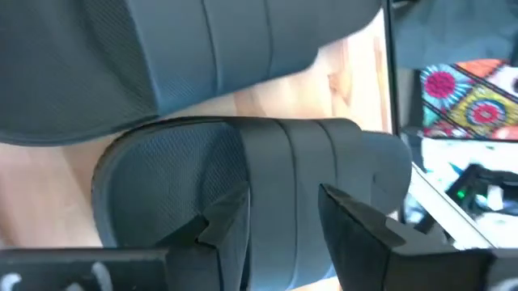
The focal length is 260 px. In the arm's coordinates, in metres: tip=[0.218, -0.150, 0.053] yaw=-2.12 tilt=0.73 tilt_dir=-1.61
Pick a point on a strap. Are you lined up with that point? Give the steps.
Strap: pixel (267, 186)
Spot straight below the gripper: (268, 189)
Error right in the picture ≈ 0.000 m
Error up in the picture ≈ 0.001 m
Picture right, in the arm's axes = (cos(yaw), sin(yaw)) = (cos(-2.12), sin(-2.12)) = (-0.522, -0.853)
Picture up, in the arm's axes = (-sin(yaw), cos(yaw)) = (0.853, -0.522)
Move = error right × picture right + error up × picture up = 0.000 × (-0.522, -0.853) + 0.001 × (0.853, -0.522) = (0.001, -0.001) m
New position = tip + move = (0.218, -0.150) + (0.001, -0.001) = (0.219, -0.151) m
Distance to move = √(0.001² + (-0.001)²) = 0.001 m
Lined up (within 0.02 m)? 0.001 < 0.02, so yes
